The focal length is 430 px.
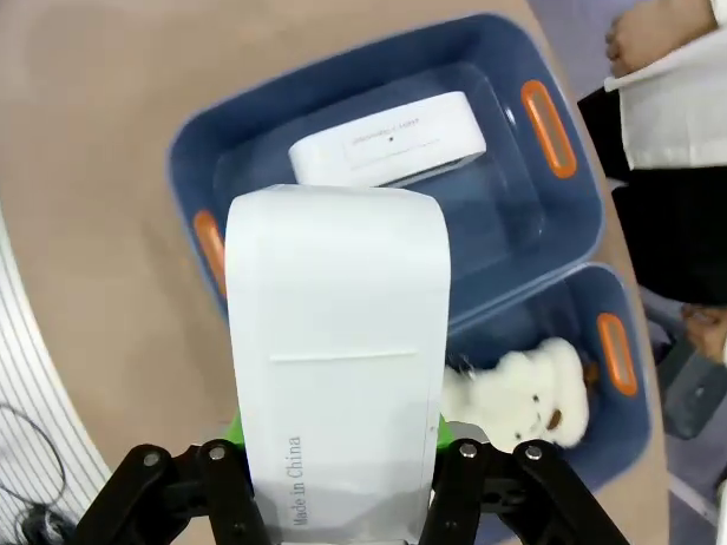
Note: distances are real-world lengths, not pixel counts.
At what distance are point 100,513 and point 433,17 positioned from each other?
1.427 feet

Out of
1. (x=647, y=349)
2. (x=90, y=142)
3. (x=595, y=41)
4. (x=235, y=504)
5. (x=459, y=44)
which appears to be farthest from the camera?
(x=595, y=41)

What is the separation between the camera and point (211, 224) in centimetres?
29.7

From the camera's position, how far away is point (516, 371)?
314mm

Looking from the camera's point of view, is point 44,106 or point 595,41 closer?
point 44,106

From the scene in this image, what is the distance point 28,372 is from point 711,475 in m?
2.51

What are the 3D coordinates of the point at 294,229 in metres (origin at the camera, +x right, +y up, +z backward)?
(-0.013, 0.008, -0.082)

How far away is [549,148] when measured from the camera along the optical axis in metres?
0.31

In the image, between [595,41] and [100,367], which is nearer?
[100,367]

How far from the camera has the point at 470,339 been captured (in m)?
0.37

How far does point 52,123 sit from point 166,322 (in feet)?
0.81

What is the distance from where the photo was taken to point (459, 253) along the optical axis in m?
0.36

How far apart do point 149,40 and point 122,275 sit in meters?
0.23

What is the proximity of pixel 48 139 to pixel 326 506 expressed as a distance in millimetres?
443

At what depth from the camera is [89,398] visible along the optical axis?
359mm

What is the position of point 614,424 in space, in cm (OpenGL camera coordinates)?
(24.0, -14.4, -34.1)

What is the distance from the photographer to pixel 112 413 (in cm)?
36.1

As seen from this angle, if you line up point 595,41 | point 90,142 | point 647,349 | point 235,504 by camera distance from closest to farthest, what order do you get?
point 235,504 < point 90,142 < point 647,349 < point 595,41

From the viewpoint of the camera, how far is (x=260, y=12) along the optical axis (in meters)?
0.35

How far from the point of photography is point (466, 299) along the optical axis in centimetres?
30.7

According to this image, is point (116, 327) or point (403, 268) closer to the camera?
point (403, 268)

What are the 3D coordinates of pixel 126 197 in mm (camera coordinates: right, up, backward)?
(-219, 70, -350)
